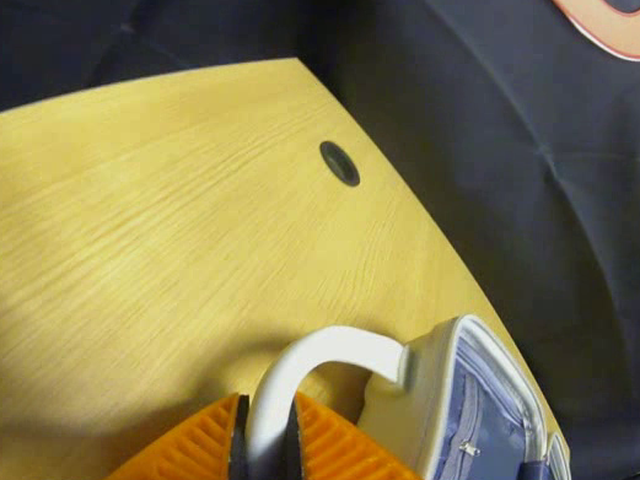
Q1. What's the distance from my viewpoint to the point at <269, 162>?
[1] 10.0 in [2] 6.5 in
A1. [1] 10.0 in

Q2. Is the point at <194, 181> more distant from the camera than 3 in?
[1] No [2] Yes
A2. [2] Yes

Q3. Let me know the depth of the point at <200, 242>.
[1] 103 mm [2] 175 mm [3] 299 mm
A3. [2] 175 mm

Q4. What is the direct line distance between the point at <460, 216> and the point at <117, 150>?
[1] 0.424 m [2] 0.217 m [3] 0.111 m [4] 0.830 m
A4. [1] 0.424 m

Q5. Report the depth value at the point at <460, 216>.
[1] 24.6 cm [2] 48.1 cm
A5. [2] 48.1 cm

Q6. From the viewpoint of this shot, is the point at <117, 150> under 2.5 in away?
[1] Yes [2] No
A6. [2] No

